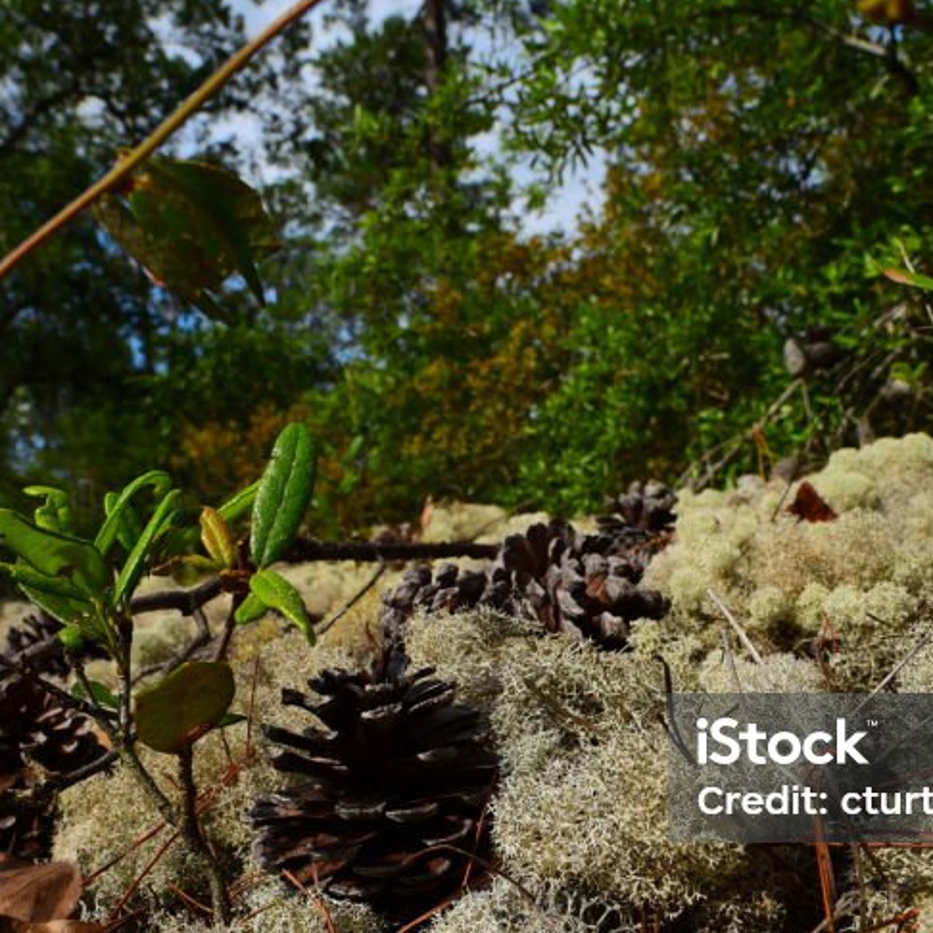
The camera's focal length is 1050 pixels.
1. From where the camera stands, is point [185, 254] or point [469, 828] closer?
Point [185, 254]
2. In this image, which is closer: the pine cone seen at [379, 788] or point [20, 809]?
The pine cone seen at [379, 788]
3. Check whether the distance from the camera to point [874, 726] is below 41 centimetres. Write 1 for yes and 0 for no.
1
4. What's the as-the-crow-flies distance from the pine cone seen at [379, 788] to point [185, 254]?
17.8 centimetres
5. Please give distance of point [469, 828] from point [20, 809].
19.0 centimetres
